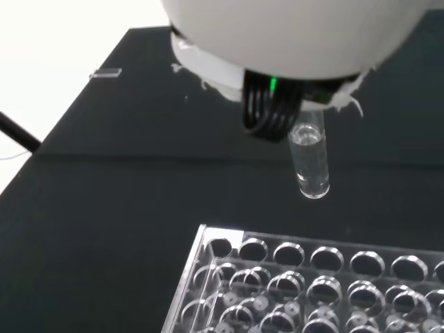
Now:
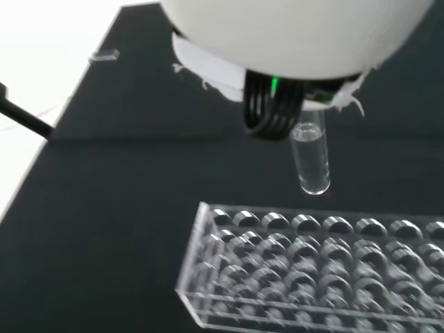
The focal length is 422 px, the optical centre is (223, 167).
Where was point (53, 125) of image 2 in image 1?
[42, 140]
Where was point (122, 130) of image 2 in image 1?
[117, 148]
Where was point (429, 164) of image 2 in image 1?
out of view
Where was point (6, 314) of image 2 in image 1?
out of view
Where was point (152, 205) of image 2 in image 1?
[143, 231]
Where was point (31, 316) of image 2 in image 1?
out of view
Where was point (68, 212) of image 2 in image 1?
[44, 234]
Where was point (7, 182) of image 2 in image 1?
out of view
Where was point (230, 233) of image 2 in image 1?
[232, 269]
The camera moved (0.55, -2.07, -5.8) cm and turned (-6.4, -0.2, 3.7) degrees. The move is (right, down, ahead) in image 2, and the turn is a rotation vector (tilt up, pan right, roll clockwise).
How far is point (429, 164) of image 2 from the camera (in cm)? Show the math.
Same point in image 1: out of view, so can't triangulate
Depth by eye ≈ 42.8 cm
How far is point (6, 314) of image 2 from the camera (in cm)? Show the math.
Same point in image 1: out of view, so can't triangulate
Depth by eye ≈ 40.4 cm
